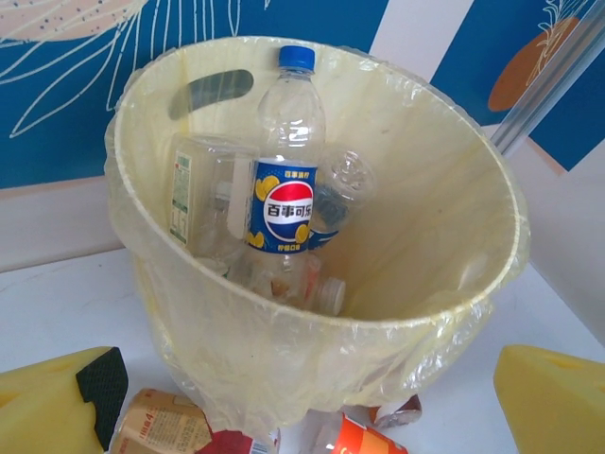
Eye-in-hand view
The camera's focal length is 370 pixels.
As the crow flies, the blue-capped cola bottle at (x=285, y=181) to the oval handle cut-out at (x=213, y=92) is 9.8 cm.
The distance separating the surface at (x=362, y=305) and the surface at (x=190, y=76) is roughly 28.1 cm.
In this image, the depth of the oval handle cut-out at (x=213, y=92) is roughly 31.1 cm.
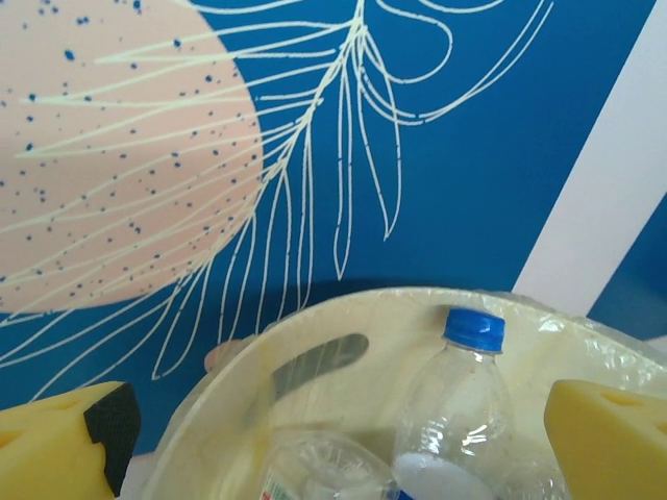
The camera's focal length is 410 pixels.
As the crow flies, the blue-capped bottle at (x=459, y=401) to the blue back wall at (x=469, y=156) is 13.9 cm.
The distance separating the surface at (x=124, y=161) and the surface at (x=456, y=216) is roughly 19.5 cm.
In this image, the depth of the blue back wall at (x=469, y=156) is roughly 24.3 cm.
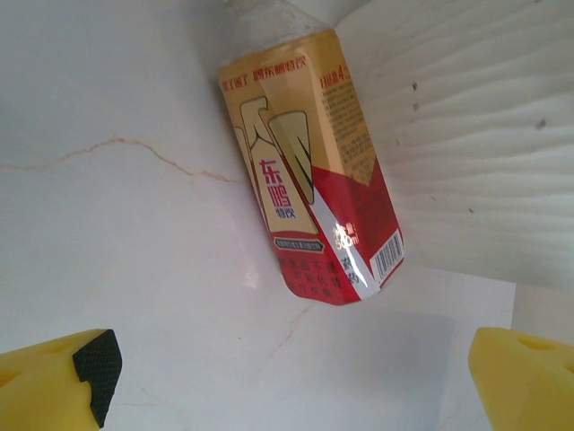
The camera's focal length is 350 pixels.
As the crow flies, the label at (x=314, y=180) to the surface at (x=429, y=71) is 8.4 cm.
The distance separating the surface at (x=167, y=298) and the surface at (x=183, y=254) is roughly 2.3 cm.
In this image, the depth of the label at (x=314, y=180) is roughly 16.8 cm.
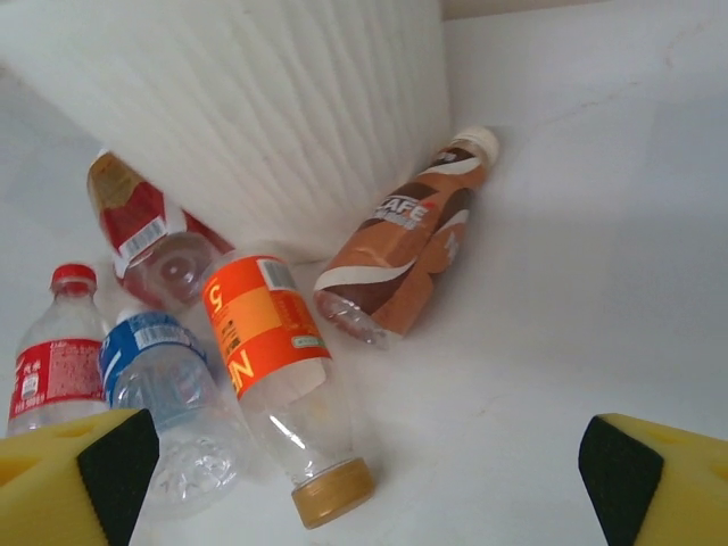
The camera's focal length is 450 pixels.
As the crow flies, the red-and-gold bottle at (x=138, y=222) to the orange-labelled bottle at (x=267, y=324) is 13.9 cm.
The distance separating the blue-labelled bottle at (x=154, y=364) and the surface at (x=595, y=178) is roughly 29.8 cm.
In this image, the depth of the red-capped bottle at (x=51, y=364) is roughly 28.3 cm.
